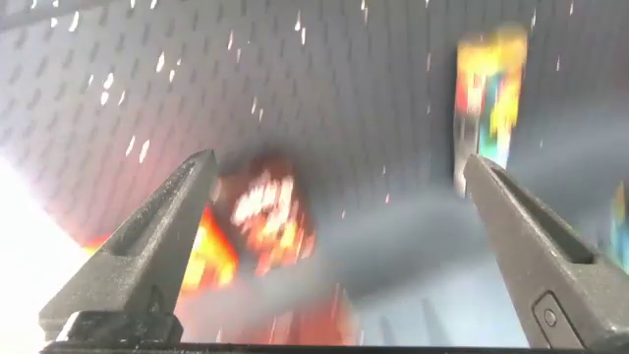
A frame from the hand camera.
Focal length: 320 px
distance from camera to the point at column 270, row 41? 34.8 cm.
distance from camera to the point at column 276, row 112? 39.4 cm.
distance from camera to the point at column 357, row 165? 47.0 cm.
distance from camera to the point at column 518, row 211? 8.8 cm.
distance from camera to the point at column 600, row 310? 6.2 cm.
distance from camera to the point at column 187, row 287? 44.4 cm.
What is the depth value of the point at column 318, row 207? 49.1 cm.
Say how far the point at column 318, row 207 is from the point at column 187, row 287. 21.8 cm.
